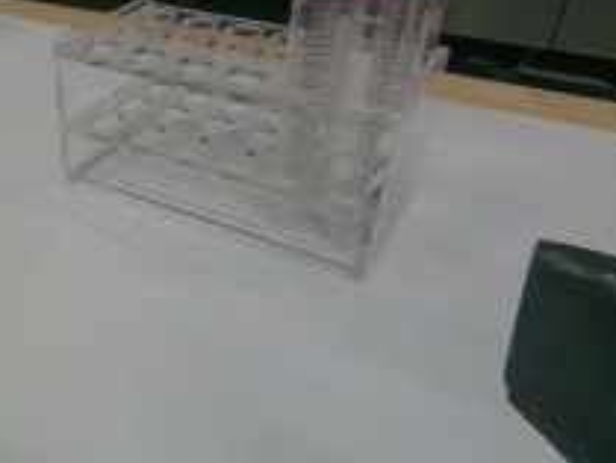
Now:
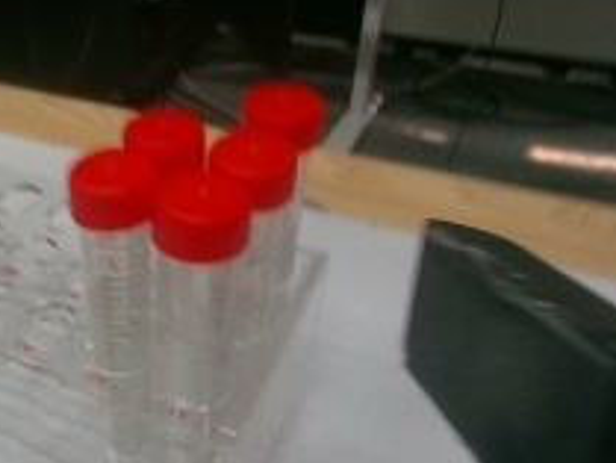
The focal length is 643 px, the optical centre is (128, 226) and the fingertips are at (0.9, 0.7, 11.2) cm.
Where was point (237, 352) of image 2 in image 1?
[401, 74]
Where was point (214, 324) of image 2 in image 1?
[393, 35]
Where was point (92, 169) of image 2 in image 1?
out of view
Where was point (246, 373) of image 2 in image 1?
[403, 95]
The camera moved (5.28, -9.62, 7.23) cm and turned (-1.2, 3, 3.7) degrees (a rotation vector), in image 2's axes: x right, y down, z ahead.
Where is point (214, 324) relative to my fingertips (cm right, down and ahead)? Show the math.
Match in image 1: (393, 35)
Lens distortion: small
Without the rotation = (393, 35) rotated by (1.2, -3, -3.7) degrees = (343, 9)
Disparity in y = 9 - 324 = -315 px
Pixels from centre = 9 - 226 = -217 px
Depth = (focal length * move down - pixels from centre * move ahead) / disparity = (643 * (-9.62) - (-217) * 7.23) / (-315) = (-6185.66 - (-1568.91)) / (-315) = -4616.75 / (-315) = 14.7 cm
Right of the camera = (x - centre x) * depth / focal length = (214 - 128) * 14.7 / 643 = 2.0 cm
Down from the camera = (y - centre y) * depth / focal length = (324 - 226) * 14.7 / 643 = 2.2 cm
From the fingertips = (right, down, depth) - fingertips = (2.0, 2.2, 14.7) - (0.9, 0.7, 11.2) = (1.1, 1.5, 3.5) cm
Between the fingers? no
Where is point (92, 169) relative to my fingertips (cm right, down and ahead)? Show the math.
Match in image 1: out of view, so can't triangulate
Depth ~ 14.3 cm
Right of the camera = (x - centre x) * depth / focal length = (92 - 128) * 14.3 / 643 = -0.8 cm
Down from the camera = (y - centre y) * depth / focal length = (169 - 226) * 14.3 / 643 = -1.3 cm
From the fingertips = (right, down, depth) - fingertips = (-0.8, -1.3, 14.3) - (0.9, 0.7, 11.2) = (-1.7, -2.0, 3.1) cm
Between the fingers? no
